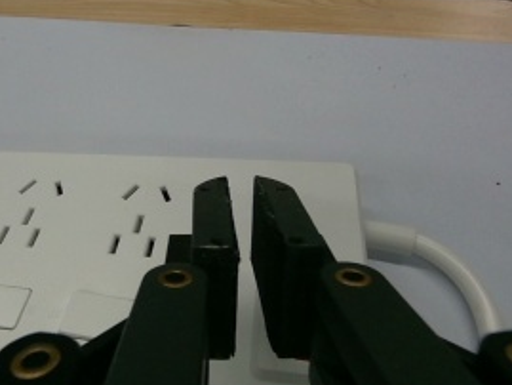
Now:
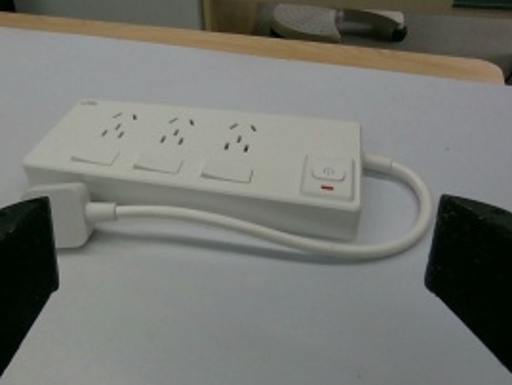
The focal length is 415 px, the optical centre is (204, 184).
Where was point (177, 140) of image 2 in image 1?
[29, 235]
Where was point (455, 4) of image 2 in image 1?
out of view
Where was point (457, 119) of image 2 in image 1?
[501, 118]
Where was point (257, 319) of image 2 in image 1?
out of view
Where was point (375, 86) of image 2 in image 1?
[365, 66]
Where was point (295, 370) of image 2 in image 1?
out of view
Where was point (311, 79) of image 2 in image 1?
[266, 61]
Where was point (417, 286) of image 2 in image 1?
out of view
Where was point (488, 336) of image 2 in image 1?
on the gripper
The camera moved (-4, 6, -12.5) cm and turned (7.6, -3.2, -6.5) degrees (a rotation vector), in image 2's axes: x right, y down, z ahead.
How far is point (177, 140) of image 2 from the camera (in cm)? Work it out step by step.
Same point in image 1: (29, 235)
Lens distortion: small
Without the rotation = (29, 235) rotated by (-7.6, 3.2, 6.5) degrees = (44, 271)
Shift in x = 44 - 177 = -133 px
Pixels from centre = 44 - 204 = -160 px
Depth = (focal length × move right - pixels from centre × move ahead) / shift = (415 × (-4) - (-160) × (-12.5)) / (-133) = (-1660 - 2000) / (-133) = -3660 / (-133) = 27.5 cm
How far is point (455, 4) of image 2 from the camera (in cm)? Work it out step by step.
Same point in image 1: out of view, so can't triangulate
Estimated depth ≈ 121.0 cm
